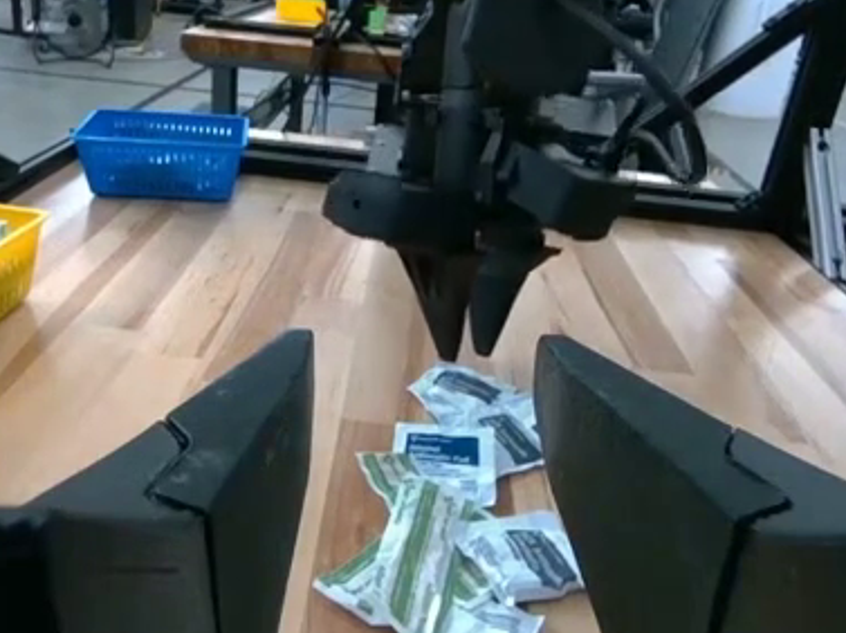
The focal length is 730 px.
Quick check: fingertips to the green-white strip packet seen at 348,584, along the approach axis, how far? Tell me briefly.
=> Approximately 13.1 centimetres.
What's the image-vertical offset of the green-white strip packet seen at 348,584 from the gripper's line in the wrist camera? Answer in a sentence.
=> Offset is 16.8 centimetres down.
Is the green-white strip packet seen at 348,584 on the left or right of the gripper as seen in the photo? Tell me briefly.
=> The green-white strip packet seen at 348,584? left.
